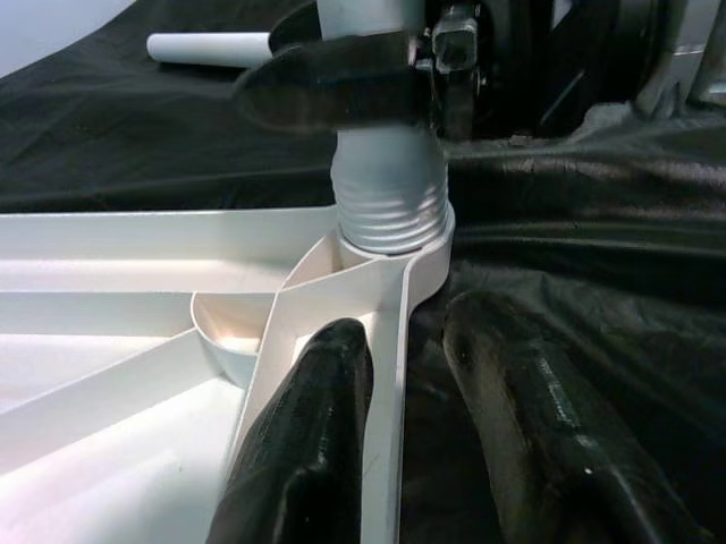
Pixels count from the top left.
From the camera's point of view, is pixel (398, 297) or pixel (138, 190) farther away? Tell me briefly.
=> Farther: pixel (138, 190)
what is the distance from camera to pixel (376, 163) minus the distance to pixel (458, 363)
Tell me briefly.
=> Depth difference is 75 millimetres.
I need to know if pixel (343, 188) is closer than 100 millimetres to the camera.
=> No.
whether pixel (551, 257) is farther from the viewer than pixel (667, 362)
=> Yes.
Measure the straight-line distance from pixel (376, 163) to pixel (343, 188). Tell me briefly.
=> Just about 22 millimetres.
